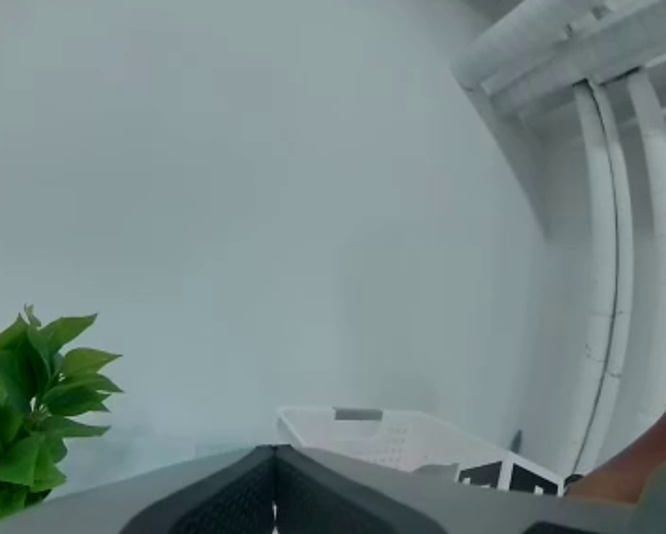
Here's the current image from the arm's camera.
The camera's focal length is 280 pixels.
Locate the white perforated laundry basket and estimate the distance from the camera (centimetres).
394,432, 38.0 cm
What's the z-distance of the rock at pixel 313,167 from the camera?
Not in the image
